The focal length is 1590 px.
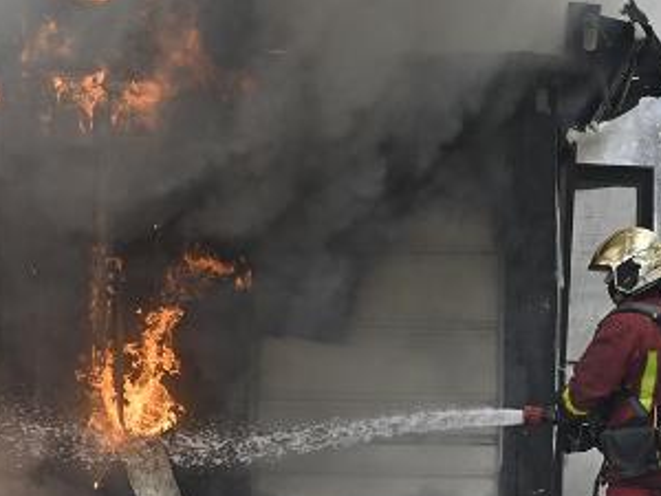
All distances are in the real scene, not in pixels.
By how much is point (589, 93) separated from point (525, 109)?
0.92 ft

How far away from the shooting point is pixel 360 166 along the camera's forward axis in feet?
21.6

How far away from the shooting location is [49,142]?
6.36m

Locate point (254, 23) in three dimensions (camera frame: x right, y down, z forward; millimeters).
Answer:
(-296, -874, 6213)

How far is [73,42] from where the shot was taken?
6104mm

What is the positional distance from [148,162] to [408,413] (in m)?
1.52

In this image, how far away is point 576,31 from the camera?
6.19 meters

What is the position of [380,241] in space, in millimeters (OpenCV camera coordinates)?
(209, -28, 6723)

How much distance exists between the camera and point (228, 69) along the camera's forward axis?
6.29m

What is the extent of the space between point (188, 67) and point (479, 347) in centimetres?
168

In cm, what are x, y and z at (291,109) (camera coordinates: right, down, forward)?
(-16, -56, 642)

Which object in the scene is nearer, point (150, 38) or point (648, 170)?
point (150, 38)

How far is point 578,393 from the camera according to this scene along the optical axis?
18.4ft

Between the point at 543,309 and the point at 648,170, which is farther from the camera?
the point at 648,170

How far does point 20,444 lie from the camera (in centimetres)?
640

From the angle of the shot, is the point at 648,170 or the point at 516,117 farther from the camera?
the point at 648,170

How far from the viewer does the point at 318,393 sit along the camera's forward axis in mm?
6702

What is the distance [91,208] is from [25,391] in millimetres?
792

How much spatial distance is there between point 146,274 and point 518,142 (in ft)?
5.31

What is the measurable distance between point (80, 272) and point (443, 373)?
1574mm

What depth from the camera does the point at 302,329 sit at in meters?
6.70
